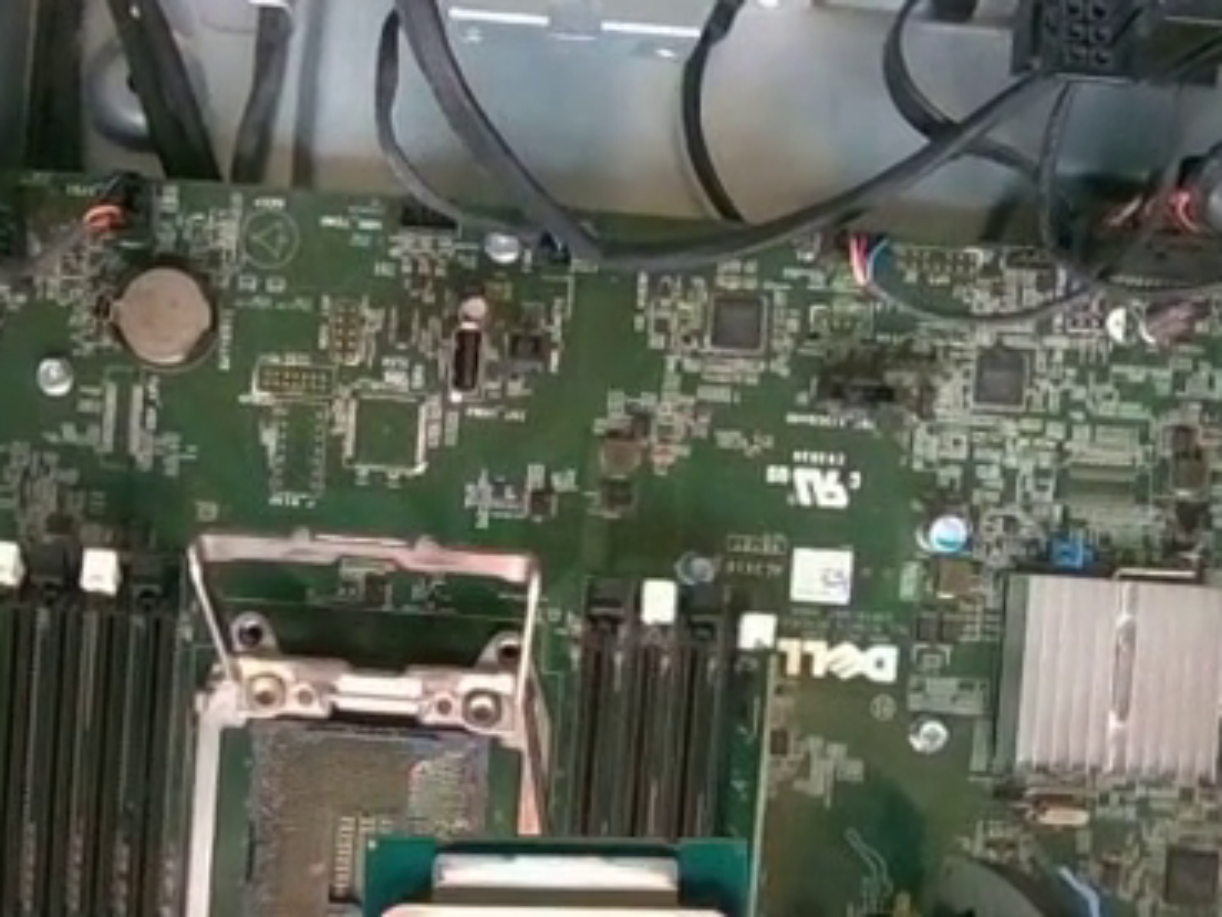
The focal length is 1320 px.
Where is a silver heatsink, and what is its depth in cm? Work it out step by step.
Location: (1110, 686)
Edge pixels: (1107, 771), (1120, 579)
Apparent size = sqrt((1120 - 1107)^2 + (771 - 579)^2) = 192 px
Physical size ≈ 4.1 cm
Depth = focal length * physical size / apparent size = 1320 * 4.1 / 192 = 28.2 cm
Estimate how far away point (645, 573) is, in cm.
28.8
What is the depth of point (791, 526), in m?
0.29
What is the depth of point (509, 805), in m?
0.29
